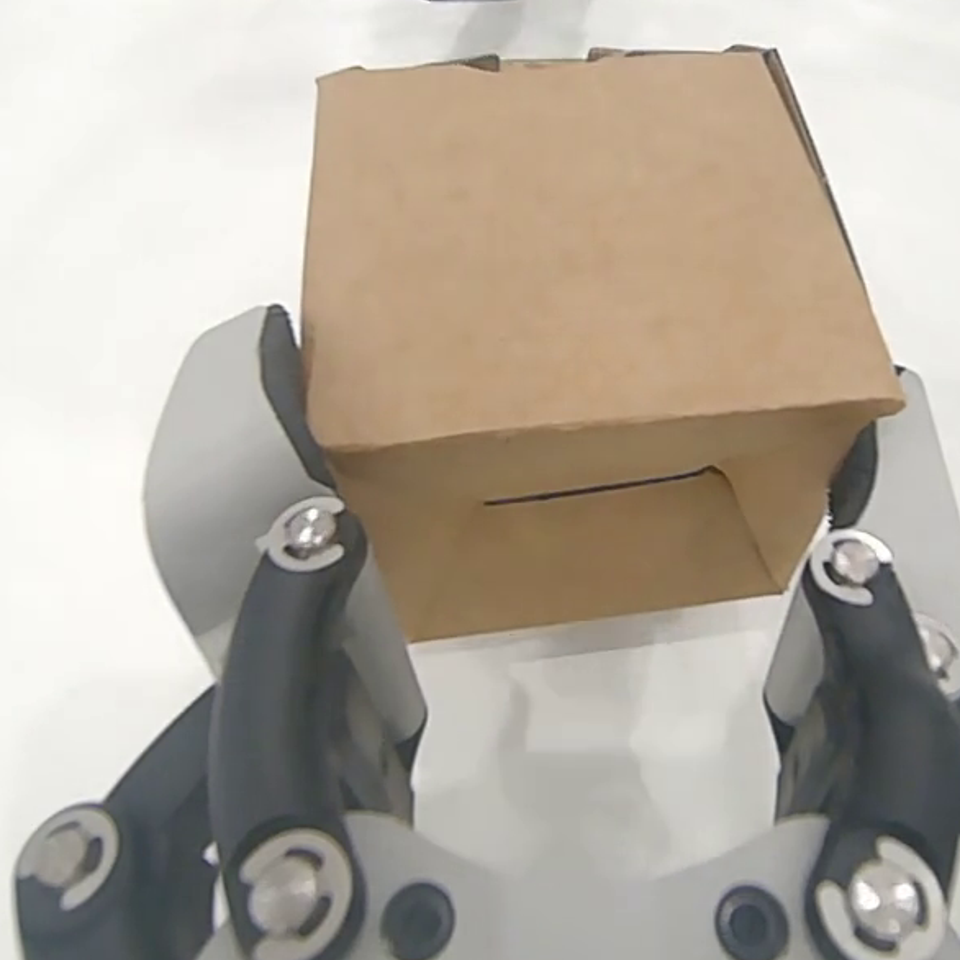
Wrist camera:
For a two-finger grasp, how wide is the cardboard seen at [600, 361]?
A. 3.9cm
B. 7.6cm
B. 7.6cm
